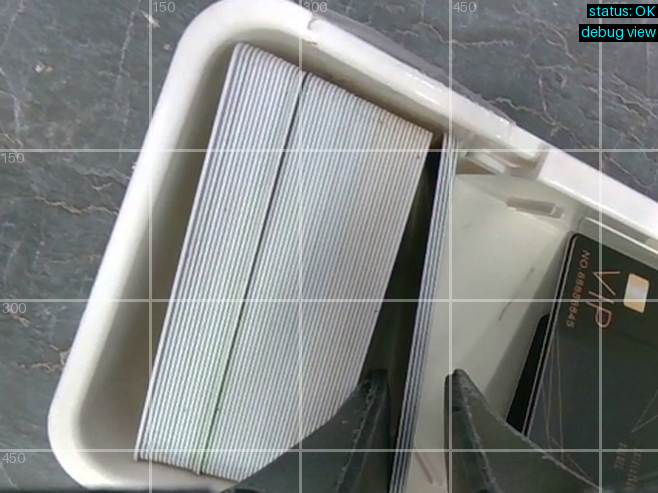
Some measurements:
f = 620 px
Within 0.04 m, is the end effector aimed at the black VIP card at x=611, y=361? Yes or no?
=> No
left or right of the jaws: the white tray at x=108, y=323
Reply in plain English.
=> The lateral correction needed for the white tray at x=108, y=323 is to the left.
